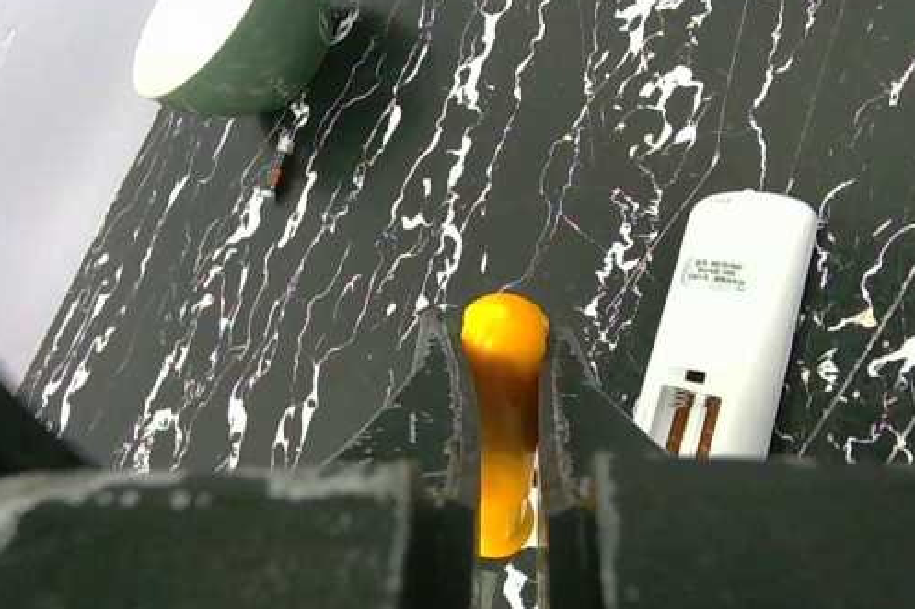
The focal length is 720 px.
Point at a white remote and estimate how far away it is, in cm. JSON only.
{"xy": [711, 390], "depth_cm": 22.9}
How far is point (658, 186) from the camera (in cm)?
29.6
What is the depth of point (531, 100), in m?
0.361
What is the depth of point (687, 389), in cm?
23.5
